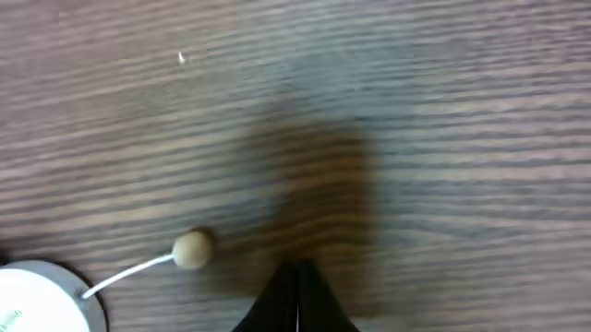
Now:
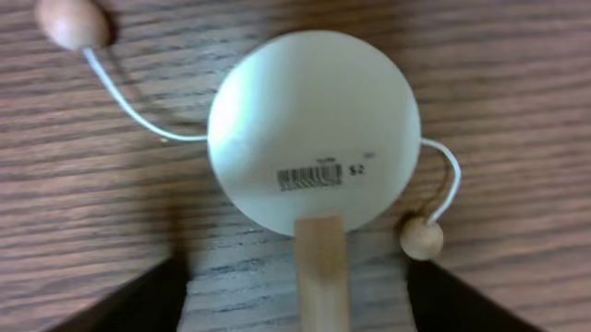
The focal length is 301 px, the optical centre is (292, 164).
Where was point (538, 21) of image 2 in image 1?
out of view
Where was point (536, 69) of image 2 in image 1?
out of view
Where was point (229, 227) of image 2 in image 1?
out of view
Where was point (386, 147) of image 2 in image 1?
out of view
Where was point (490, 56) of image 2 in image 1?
out of view
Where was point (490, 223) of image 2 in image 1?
out of view
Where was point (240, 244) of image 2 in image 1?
out of view
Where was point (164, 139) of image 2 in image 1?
out of view
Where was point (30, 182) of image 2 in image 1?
out of view
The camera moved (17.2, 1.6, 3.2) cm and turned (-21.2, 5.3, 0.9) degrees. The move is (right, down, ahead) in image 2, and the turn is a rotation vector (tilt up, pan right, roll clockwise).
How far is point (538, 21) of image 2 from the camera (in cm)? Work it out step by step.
Match in image 1: out of view, so can't triangulate
Estimated depth ~ 7.0 cm
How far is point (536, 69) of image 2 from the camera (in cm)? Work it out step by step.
Match in image 1: out of view, so can't triangulate
Estimated depth ~ 7.4 cm
